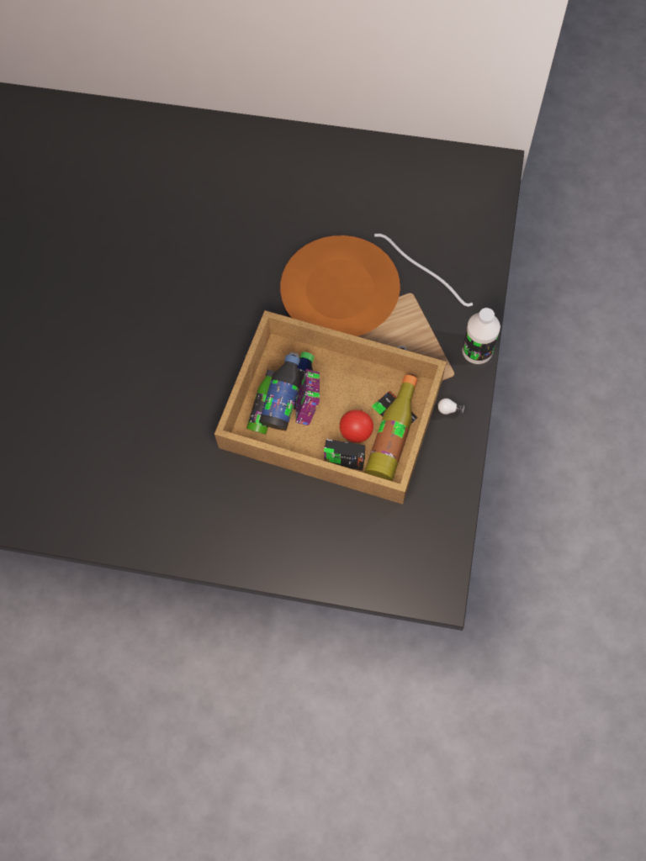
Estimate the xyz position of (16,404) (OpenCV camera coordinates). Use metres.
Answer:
(-0.656, -0.057, 2.099)

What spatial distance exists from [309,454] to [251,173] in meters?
0.73

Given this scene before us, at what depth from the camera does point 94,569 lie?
107.76 inches

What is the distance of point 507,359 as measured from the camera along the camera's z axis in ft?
9.72

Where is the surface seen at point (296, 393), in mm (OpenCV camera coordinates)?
(-54, -76, 1989)

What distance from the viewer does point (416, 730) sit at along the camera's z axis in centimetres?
254.8

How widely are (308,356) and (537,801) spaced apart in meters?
1.30

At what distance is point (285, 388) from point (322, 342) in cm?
18.6

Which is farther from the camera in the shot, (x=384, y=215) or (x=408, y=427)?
(x=384, y=215)

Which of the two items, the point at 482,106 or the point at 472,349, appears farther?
the point at 482,106

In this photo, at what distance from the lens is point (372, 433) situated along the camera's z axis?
2.05m

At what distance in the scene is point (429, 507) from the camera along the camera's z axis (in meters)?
1.99

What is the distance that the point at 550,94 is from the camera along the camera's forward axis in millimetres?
3354

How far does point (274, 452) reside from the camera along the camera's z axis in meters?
1.96

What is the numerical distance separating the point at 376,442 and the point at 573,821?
118.2 cm

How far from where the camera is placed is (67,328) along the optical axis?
2.17 m

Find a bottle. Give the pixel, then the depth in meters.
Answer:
(392,433), 1.982 meters

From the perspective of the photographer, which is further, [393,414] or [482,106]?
[482,106]
